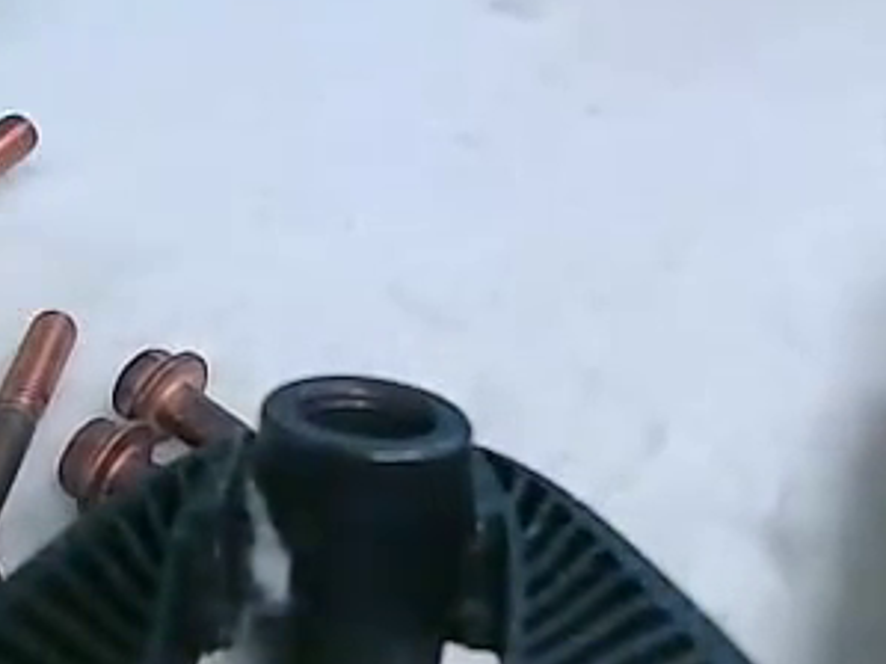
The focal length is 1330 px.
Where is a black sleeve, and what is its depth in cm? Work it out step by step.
Location: (345, 588)
Opposite edges: (250, 594), (460, 610)
Apparent size = √((460 − 250)² + (610 − 594)²) = 211 px
Actual size ≈ 2.0 cm
Distance = focal length × actual size ÷ apparent size = 1330 × 2.0 ÷ 211 = 12.6 cm
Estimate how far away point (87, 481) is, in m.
0.238
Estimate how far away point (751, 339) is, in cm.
27.9
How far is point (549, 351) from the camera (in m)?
0.276
